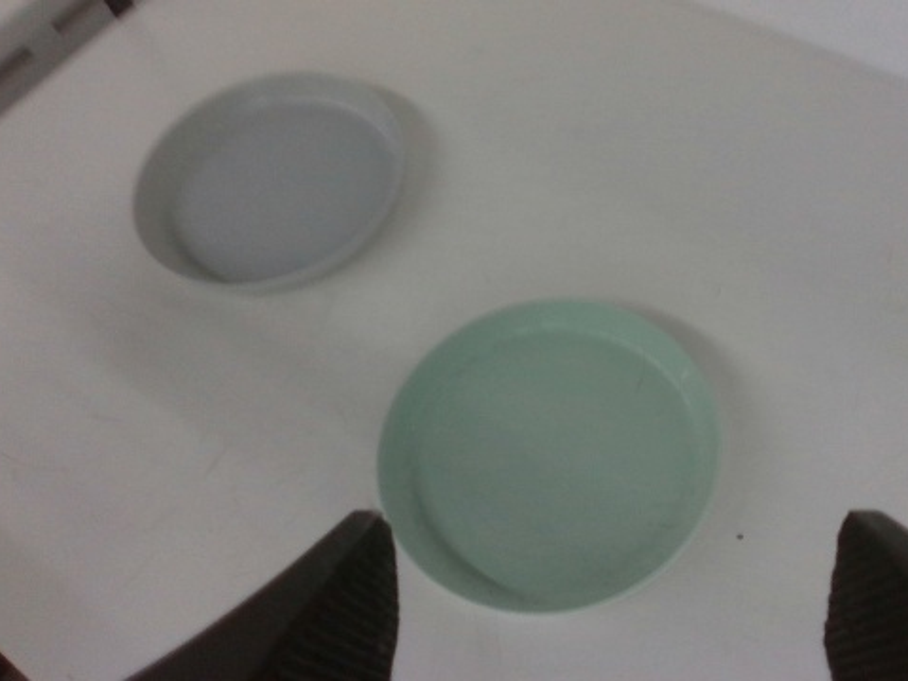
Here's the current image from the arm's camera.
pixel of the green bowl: (553, 454)
